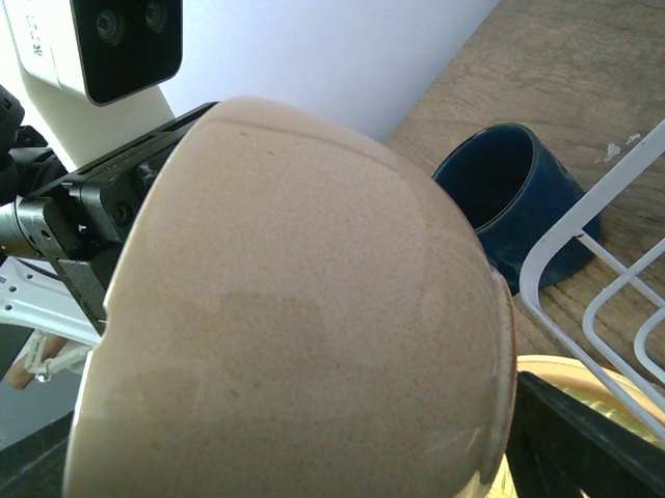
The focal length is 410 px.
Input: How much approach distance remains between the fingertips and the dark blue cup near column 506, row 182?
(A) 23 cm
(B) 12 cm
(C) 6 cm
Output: (A) 23 cm
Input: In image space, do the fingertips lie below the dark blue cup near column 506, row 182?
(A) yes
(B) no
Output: (A) yes
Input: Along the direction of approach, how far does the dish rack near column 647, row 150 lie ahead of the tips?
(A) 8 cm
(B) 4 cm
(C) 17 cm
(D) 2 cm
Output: (A) 8 cm
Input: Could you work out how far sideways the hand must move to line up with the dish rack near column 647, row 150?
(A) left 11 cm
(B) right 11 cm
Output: (B) right 11 cm
